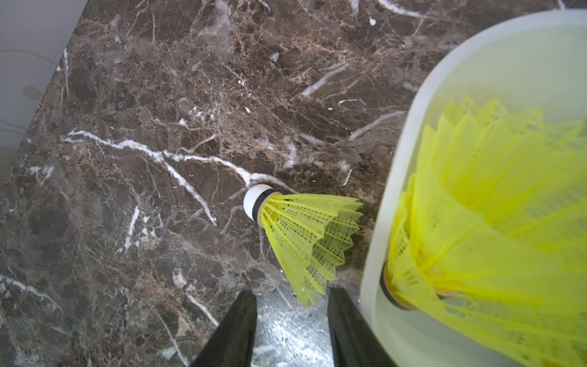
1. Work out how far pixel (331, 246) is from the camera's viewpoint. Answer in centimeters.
around 14.6 cm
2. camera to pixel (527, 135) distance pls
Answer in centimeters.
around 7.8 cm
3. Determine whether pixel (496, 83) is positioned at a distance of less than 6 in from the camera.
yes
